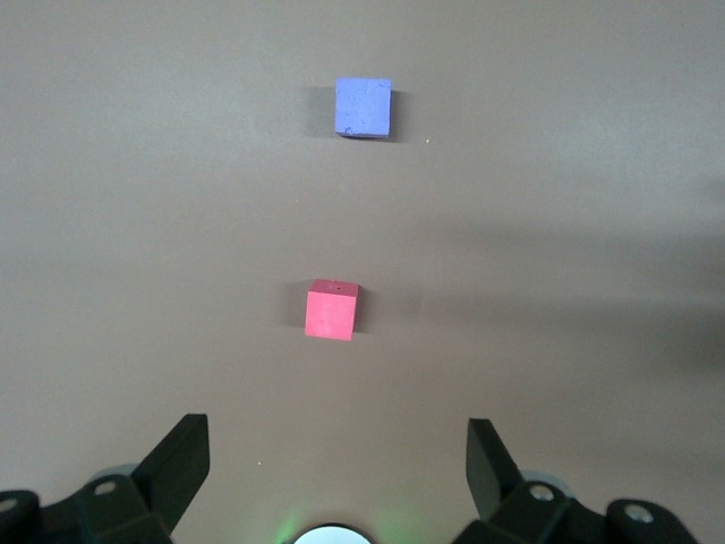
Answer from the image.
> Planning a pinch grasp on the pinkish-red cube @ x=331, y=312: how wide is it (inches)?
The pinkish-red cube @ x=331, y=312 measures 2.6 inches across.
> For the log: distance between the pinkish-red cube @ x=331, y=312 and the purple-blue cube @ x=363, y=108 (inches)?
The distance separating the pinkish-red cube @ x=331, y=312 and the purple-blue cube @ x=363, y=108 is roughly 9.6 inches.
